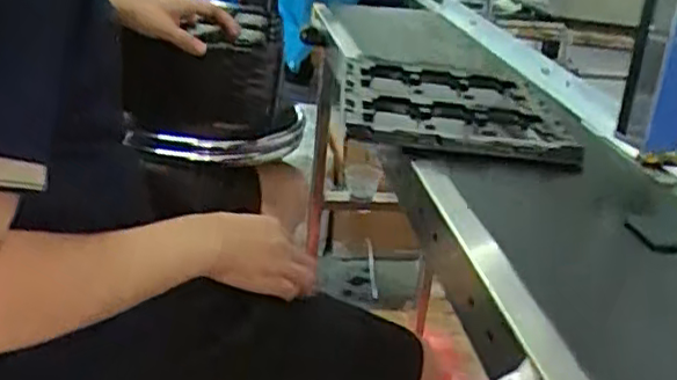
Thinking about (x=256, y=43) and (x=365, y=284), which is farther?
(x=365, y=284)

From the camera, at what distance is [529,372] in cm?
38.0

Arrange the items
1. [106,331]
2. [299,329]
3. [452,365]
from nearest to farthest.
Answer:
1. [106,331]
2. [299,329]
3. [452,365]

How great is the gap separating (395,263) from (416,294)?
111 millimetres

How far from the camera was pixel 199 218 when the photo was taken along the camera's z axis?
26.06 inches

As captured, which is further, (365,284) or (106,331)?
(365,284)

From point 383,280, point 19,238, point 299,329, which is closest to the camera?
point 19,238

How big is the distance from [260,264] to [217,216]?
63 millimetres

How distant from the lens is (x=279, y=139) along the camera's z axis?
3.586 ft

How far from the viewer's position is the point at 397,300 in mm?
2070

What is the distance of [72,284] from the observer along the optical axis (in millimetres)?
521

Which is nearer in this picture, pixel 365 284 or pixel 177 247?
pixel 177 247

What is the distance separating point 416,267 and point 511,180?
1348 mm

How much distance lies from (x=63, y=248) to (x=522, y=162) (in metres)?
0.421

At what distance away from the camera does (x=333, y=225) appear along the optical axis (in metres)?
2.143

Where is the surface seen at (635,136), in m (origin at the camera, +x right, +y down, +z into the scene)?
(0.305, -0.055, 0.729)

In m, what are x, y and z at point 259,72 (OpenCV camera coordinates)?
(-0.102, -0.151, 0.913)

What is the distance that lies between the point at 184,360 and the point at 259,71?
418 millimetres

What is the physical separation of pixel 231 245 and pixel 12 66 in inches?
11.70

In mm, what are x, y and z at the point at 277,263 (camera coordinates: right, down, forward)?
(-61, 73, 706)

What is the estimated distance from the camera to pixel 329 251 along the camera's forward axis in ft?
7.117

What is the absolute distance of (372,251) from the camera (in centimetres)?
209.4

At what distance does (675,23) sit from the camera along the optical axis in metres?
0.605
